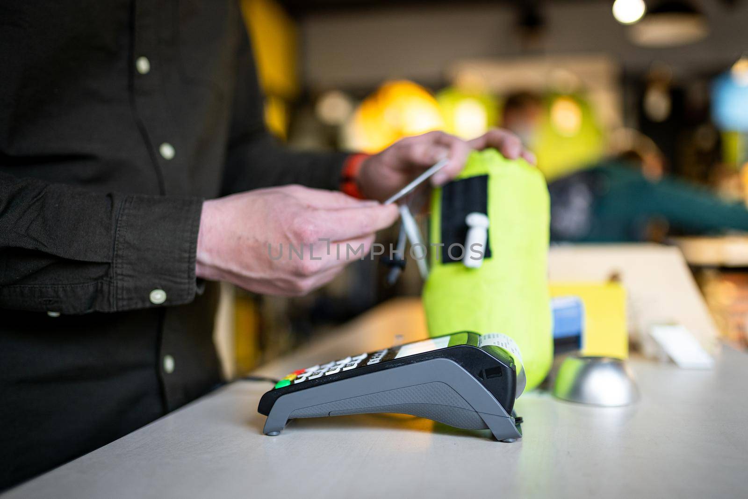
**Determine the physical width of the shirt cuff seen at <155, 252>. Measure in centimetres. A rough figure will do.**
6 centimetres.

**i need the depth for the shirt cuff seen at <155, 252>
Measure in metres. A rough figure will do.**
0.71 metres.

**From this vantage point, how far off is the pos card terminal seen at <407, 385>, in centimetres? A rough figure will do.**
68 centimetres.

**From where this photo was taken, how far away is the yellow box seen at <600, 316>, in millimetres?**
929 millimetres.

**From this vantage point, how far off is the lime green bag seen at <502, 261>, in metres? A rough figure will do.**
0.77 metres.

